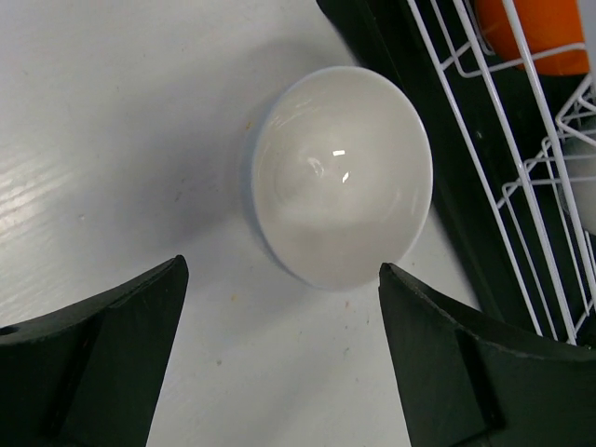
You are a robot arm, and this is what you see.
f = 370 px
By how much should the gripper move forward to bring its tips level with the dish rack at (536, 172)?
15.0 centimeters.
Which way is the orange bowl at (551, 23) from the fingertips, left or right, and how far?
13.0 centimeters right.
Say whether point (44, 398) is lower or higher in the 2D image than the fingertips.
Lower.
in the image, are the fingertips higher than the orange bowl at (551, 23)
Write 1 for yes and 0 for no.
0.
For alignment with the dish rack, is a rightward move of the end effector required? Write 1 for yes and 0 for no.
1
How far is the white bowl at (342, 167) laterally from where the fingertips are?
3.6 centimeters right.
